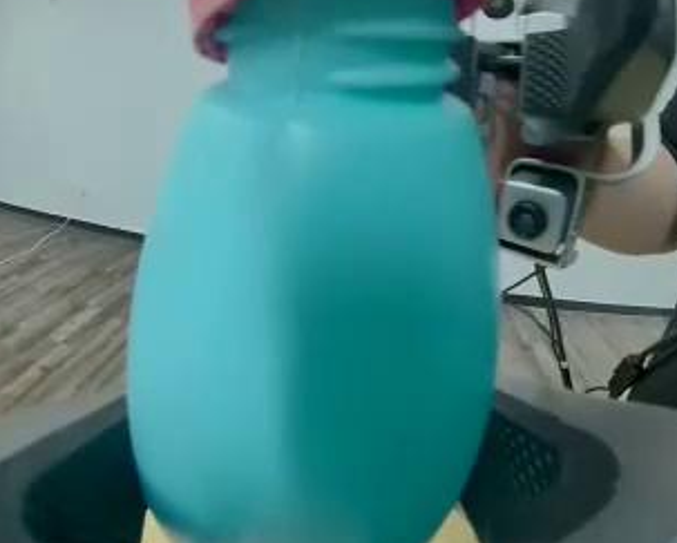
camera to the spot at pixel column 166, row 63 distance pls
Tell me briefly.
It's roughly 194 cm from the lens.

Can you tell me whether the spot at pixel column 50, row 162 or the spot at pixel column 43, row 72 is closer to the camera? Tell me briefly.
The spot at pixel column 43, row 72.

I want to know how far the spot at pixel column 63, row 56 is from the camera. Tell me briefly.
Roughly 193 cm from the viewpoint.

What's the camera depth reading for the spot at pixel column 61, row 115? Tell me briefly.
Roughly 218 cm from the viewpoint.

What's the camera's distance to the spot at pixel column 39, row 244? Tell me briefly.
It's 228 cm away.

